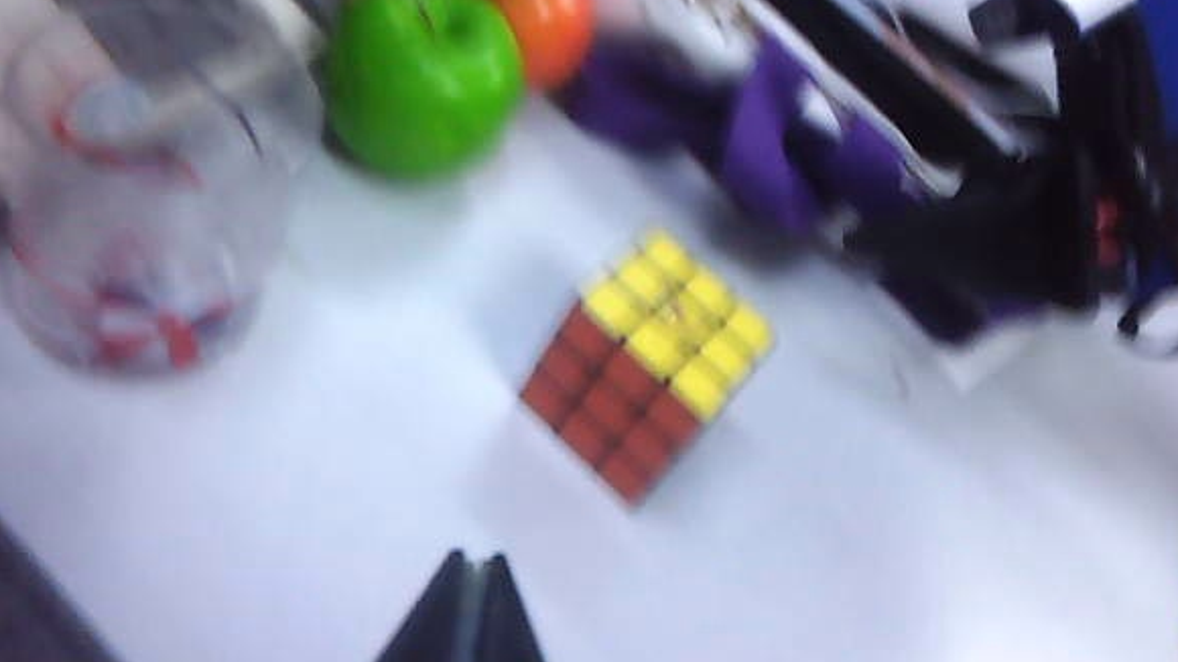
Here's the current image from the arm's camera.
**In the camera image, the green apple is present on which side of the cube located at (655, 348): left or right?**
Left

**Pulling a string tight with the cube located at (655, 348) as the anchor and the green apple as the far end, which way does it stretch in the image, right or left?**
Left

